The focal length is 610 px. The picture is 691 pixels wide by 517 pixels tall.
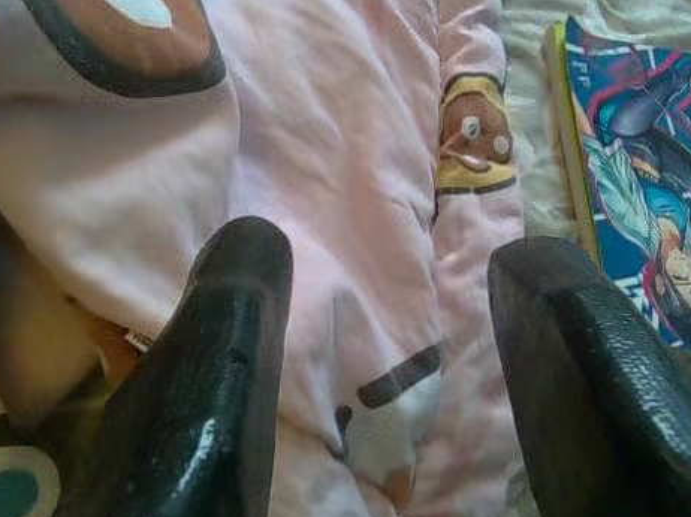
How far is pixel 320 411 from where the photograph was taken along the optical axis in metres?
0.230

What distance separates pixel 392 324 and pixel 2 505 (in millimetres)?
154

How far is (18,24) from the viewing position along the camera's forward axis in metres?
0.158

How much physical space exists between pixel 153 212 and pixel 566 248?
0.143m

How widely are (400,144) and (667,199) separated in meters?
0.165

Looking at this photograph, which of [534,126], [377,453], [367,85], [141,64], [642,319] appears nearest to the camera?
[642,319]

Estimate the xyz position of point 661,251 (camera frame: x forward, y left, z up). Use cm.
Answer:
(32.2, -16.9, 0.4)

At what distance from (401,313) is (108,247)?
0.126 m

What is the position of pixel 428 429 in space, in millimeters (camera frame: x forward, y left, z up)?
(260, -35, -72)

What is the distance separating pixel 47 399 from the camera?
218 millimetres

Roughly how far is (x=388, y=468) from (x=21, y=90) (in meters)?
0.193

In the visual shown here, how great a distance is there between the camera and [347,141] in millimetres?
281

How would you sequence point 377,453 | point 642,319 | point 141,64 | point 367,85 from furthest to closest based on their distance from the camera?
1. point 367,85
2. point 377,453
3. point 141,64
4. point 642,319

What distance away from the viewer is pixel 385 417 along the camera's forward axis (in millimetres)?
250

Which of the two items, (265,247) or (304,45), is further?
(304,45)

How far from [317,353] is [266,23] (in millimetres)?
160

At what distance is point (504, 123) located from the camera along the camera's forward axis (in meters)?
0.321

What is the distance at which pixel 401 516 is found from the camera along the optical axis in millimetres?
258

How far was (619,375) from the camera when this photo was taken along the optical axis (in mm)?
63

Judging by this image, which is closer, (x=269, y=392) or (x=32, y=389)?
(x=269, y=392)

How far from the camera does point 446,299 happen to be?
27.5 centimetres

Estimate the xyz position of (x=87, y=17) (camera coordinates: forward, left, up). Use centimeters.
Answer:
(17.1, 7.5, 7.0)
